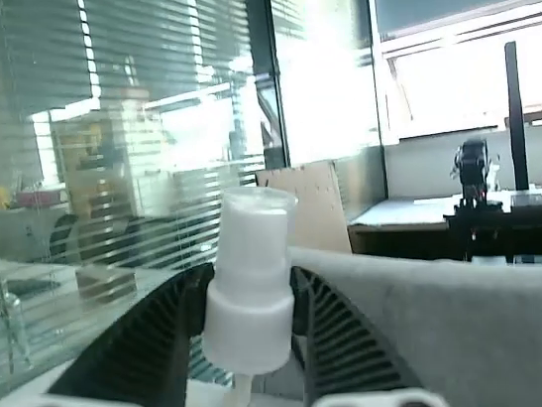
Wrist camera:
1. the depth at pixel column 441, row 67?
2.204 meters.
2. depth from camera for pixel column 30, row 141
0.780 meters.
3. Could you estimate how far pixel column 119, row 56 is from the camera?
0.944 meters.
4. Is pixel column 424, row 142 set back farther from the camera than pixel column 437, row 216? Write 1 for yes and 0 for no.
1
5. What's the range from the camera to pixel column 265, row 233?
0.117 meters.
